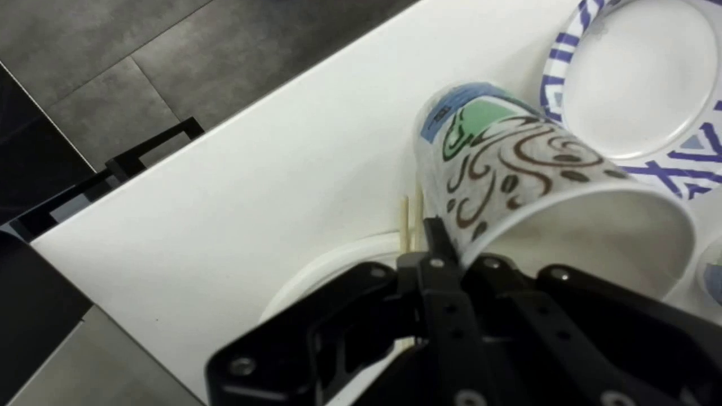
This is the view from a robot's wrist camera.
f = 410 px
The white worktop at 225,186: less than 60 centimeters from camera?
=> Yes
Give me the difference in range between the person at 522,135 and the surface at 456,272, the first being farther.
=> Not in frame
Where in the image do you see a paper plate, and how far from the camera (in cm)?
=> 637,74, 26.0 centimeters
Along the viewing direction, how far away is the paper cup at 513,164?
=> ~13.8 centimeters
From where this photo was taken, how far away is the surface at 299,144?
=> ~26.0 centimeters
